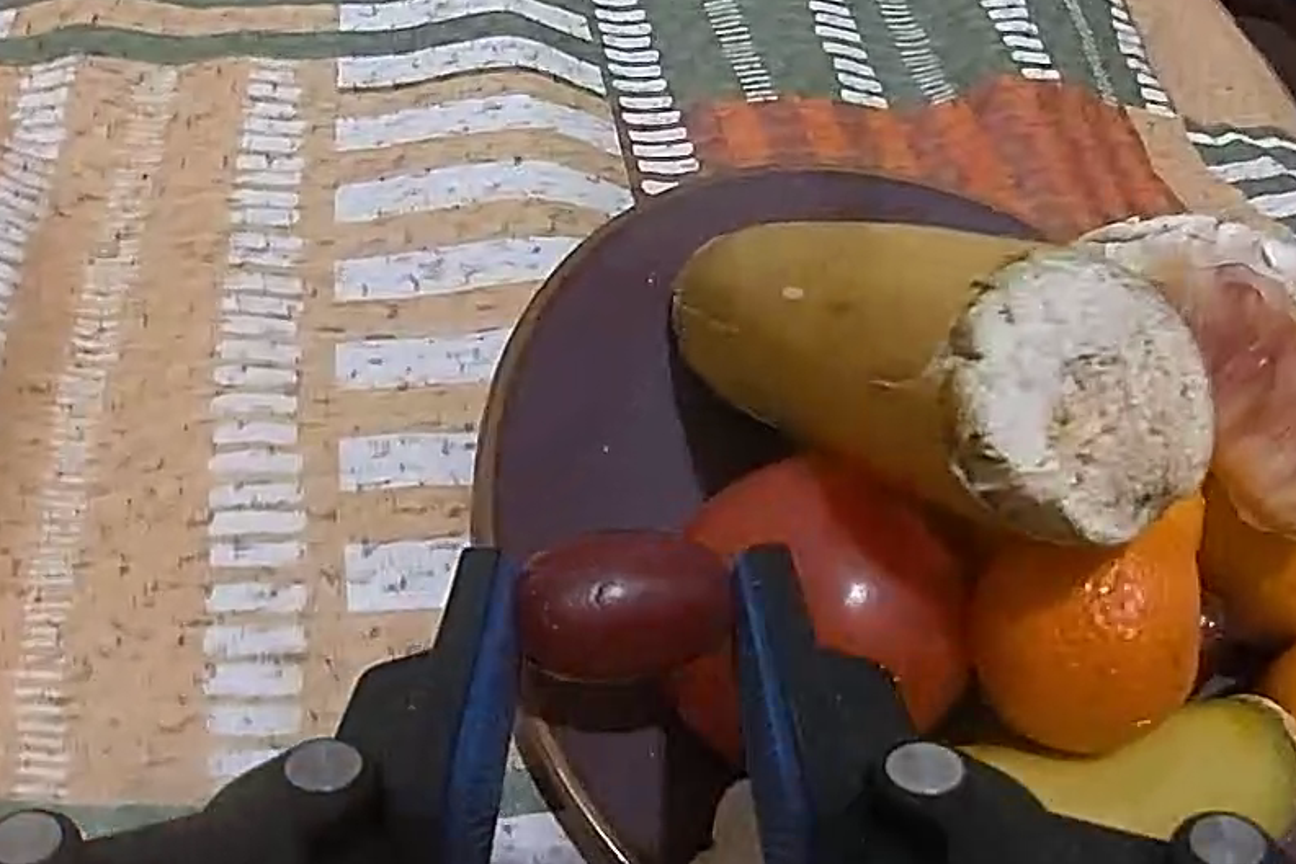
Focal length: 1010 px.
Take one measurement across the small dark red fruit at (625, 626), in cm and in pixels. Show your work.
Actual size ≈ 2.0 cm
Opposite edges: (625, 531), (625, 683)
Size in pixels = 683 − 531 = 152 px
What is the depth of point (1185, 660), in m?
0.12
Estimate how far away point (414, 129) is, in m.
0.24
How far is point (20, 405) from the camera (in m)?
0.16
